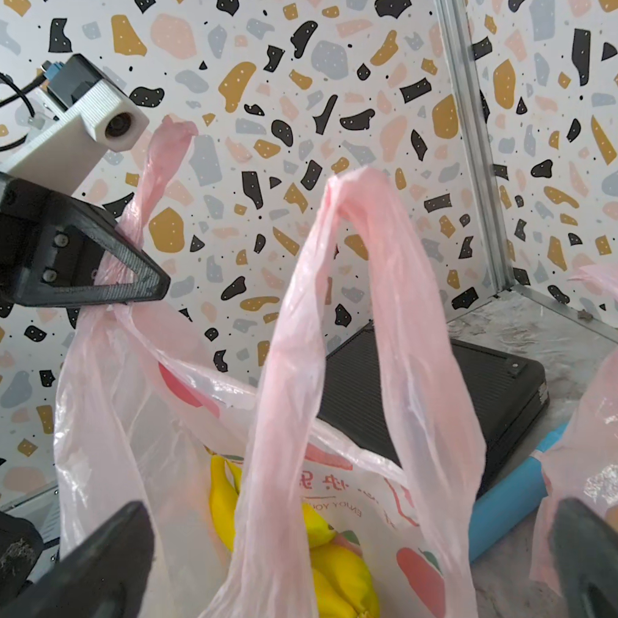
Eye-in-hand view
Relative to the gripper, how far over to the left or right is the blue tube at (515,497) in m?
0.145 metres right

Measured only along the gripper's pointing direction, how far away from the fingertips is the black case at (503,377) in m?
0.315 metres

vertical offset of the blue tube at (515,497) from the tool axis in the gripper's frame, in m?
0.239 metres down

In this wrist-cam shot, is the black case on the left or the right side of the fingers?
Right

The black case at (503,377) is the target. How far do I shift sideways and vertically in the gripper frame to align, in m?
0.167 metres right; 0.206 metres down

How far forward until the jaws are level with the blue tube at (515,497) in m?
0.194 metres

